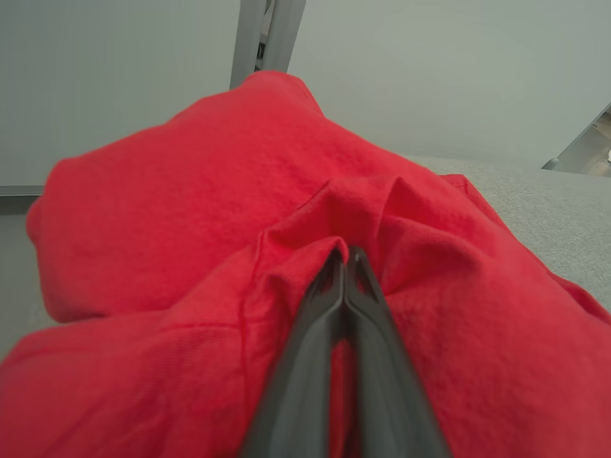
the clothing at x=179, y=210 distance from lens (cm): 11.0
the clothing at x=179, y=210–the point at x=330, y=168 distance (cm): 6.0
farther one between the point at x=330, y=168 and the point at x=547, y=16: point at x=547, y=16
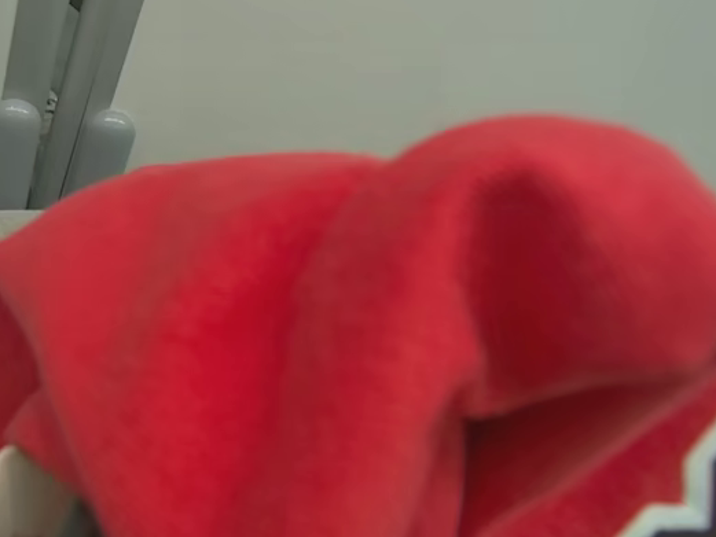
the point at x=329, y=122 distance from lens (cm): 58.7
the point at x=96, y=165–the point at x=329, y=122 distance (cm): 20.4
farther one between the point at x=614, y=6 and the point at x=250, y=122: point at x=614, y=6
